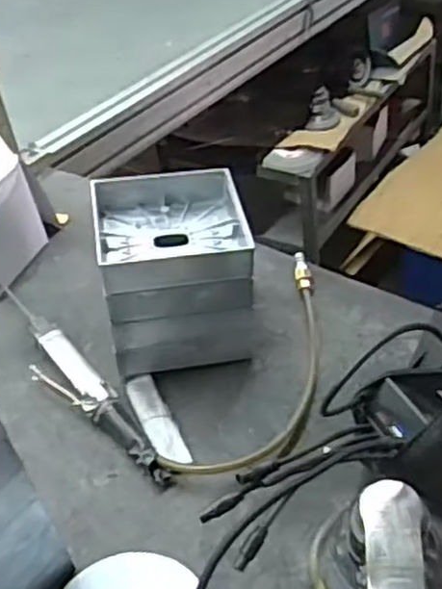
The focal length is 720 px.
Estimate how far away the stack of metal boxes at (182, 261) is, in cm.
70.4
